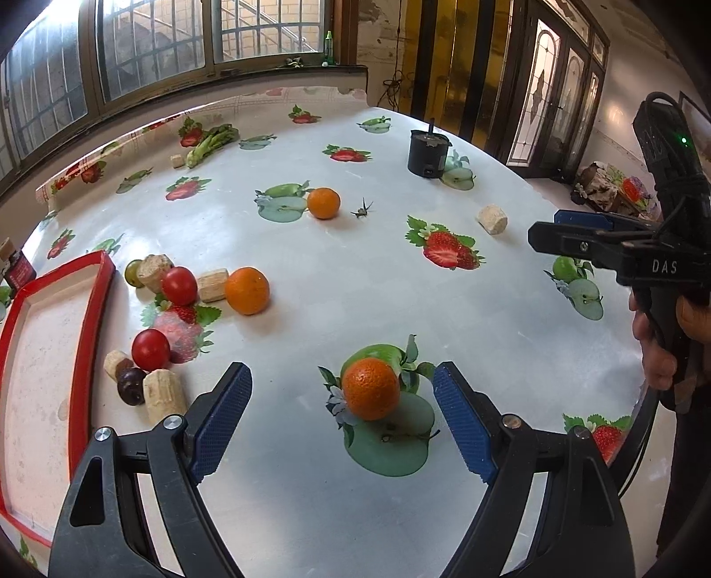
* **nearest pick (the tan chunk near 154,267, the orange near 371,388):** the orange
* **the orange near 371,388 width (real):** 3 cm
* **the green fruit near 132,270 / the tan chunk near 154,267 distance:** 4 cm
